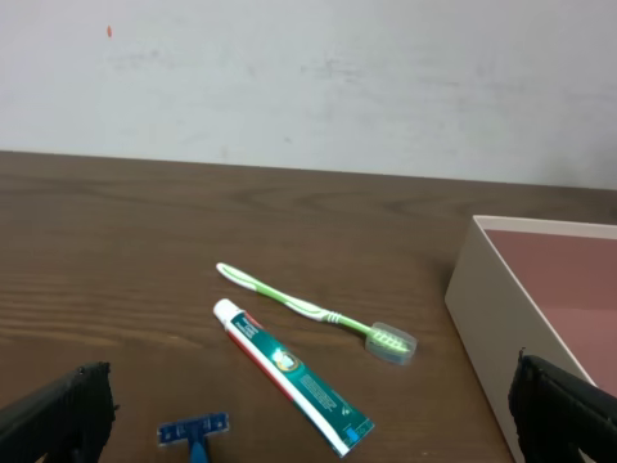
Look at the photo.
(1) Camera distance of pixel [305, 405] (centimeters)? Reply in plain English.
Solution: Seen from the camera, pixel [305, 405] lies at a depth of 27 centimeters.
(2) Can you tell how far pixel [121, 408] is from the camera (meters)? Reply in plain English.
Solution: Along the camera's viewing axis, pixel [121, 408] is 0.27 meters out.
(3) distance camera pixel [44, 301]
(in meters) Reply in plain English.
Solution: Pixel [44, 301] appears at a camera distance of 0.34 meters.
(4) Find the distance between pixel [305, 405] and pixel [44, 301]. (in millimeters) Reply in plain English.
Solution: Measured point to point, pixel [305, 405] and pixel [44, 301] are 233 millimeters apart.
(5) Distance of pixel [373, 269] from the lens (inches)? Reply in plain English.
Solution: Pixel [373, 269] is at a depth of 17 inches.
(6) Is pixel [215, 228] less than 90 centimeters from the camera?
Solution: Yes.
